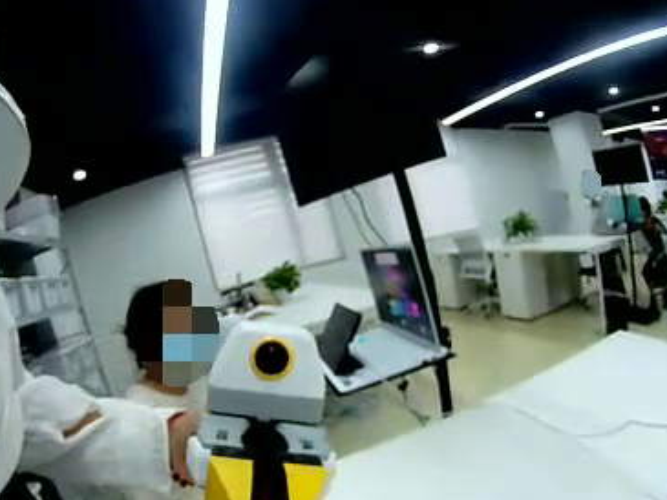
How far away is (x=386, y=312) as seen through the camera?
1080 mm

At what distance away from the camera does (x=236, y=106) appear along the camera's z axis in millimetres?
3954

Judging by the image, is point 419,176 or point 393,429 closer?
point 393,429

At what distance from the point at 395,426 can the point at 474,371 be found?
3.129ft

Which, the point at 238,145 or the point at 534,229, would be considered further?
the point at 238,145

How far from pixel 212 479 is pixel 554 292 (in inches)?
171.44

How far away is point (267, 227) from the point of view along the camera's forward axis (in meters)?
4.60

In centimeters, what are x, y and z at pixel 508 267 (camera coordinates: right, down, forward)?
(183.5, 8.8, 377.5)

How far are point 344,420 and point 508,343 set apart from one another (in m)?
1.75

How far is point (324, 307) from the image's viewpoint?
8.076ft

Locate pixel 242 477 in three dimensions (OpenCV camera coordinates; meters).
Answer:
(-0.041, 0.106, 0.155)

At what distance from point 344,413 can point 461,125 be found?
469.8 centimetres

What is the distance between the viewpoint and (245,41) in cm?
281.3

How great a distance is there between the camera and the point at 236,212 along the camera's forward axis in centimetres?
451.3

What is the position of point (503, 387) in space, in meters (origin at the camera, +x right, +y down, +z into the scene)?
(1.201, 0.858, 2.364)

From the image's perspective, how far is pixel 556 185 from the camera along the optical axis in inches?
229.60

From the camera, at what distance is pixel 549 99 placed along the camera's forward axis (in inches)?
200.16

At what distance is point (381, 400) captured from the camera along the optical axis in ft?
8.35

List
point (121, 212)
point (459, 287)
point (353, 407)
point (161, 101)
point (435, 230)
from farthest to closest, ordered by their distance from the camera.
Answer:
point (435, 230), point (459, 287), point (121, 212), point (161, 101), point (353, 407)

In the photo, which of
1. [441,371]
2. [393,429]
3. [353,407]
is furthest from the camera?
[353,407]

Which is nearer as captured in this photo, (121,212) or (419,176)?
(121,212)

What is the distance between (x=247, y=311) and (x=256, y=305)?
146 millimetres

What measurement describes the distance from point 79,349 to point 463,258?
406.1 centimetres
